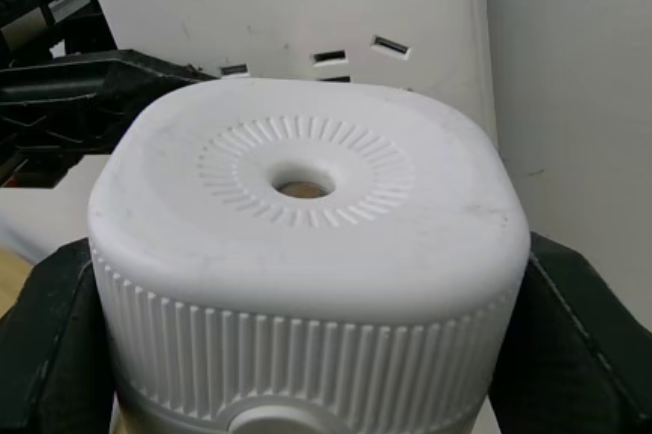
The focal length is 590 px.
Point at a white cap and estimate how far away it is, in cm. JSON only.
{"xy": [308, 343], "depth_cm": 6.3}
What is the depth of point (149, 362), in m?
0.071
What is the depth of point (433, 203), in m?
0.075
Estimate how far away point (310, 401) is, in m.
0.066
